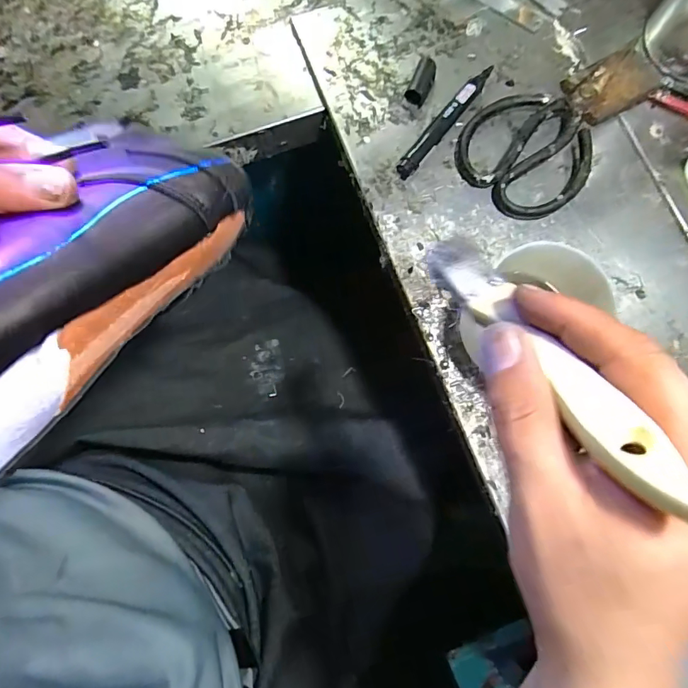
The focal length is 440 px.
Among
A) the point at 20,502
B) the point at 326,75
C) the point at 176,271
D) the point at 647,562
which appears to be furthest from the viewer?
the point at 326,75

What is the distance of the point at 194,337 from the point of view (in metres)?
0.508

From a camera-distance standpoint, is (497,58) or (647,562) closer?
(647,562)

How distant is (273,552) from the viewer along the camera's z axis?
0.420m

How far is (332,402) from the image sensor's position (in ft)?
1.664

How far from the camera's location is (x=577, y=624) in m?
0.135

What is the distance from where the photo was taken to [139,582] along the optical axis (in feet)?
0.995

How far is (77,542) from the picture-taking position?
11.88 inches

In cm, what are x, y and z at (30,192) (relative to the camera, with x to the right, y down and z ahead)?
(-10.9, -5.3, 15.4)

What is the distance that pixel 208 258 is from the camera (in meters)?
0.232

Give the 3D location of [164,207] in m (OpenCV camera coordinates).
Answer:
(-0.076, -0.058, 0.188)

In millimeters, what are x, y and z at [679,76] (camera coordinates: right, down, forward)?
(304, -242, 402)

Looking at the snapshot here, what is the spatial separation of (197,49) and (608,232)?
402 mm

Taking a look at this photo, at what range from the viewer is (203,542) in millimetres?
383

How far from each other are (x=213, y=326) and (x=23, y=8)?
346mm

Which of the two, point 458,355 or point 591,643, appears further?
point 458,355

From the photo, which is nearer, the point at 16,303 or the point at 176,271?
the point at 16,303

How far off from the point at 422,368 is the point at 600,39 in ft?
1.164

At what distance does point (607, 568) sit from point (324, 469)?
331 mm

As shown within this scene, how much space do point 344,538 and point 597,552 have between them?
1.114 ft

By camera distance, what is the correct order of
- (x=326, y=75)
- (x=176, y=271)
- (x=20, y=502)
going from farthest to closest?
(x=326, y=75), (x=20, y=502), (x=176, y=271)

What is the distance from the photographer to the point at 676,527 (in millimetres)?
125

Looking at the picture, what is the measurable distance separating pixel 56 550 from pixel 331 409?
0.921ft
